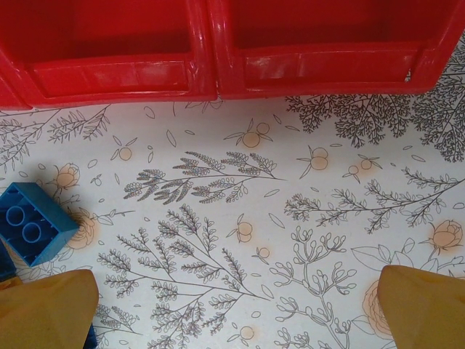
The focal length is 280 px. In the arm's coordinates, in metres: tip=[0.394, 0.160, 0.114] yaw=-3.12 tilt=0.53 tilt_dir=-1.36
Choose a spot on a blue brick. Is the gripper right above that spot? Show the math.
Blue brick: pixel (29, 222)
Spot straight below the gripper: (252, 239)
Offset right in the image ≈ -0.146 m
Offset up in the image ≈ 0.014 m
Image right, in the arm's axes = (cos(yaw), sin(yaw)) = (cos(-3.12), sin(-3.12)) = (-1.000, -0.022)
Image up, in the arm's axes = (-sin(yaw), cos(yaw)) = (0.022, -1.000)
Move = offset right × image right + offset up × image up = -0.146 × (-1.000, -0.022) + 0.014 × (0.022, -1.000) = (0.146, -0.011) m
Target = tip + move = (0.394, 0.160) + (0.146, -0.011) = (0.540, 0.149) m
Distance to move = √(0.146² + (-0.011)²) = 0.146 m
Lined up (within 0.02 m)? 0.146 ≥ 0.02, so no
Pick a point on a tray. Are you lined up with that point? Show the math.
Tray: pixel (109, 76)
Spot straight below the gripper: (252, 239)
Offset right in the image ≈ -0.078 m
Offset up in the image ≈ 0.099 m
Image right, in the arm's axes = (cos(yaw), sin(yaw)) = (cos(-3.12), sin(-3.12)) = (-1.000, -0.022)
Image up, in the arm's axes = (-sin(yaw), cos(yaw)) = (0.022, -1.000)
Move = offset right × image right + offset up × image up = -0.078 × (-1.000, -0.022) + 0.099 × (0.022, -1.000) = (0.080, -0.097) m
Target = tip + move = (0.394, 0.160) + (0.080, -0.097) = (0.474, 0.063) m
Distance to move = √(0.080² + (-0.097)²) = 0.126 m
Lined up (within 0.02 m)? 0.126 ≥ 0.02, so no
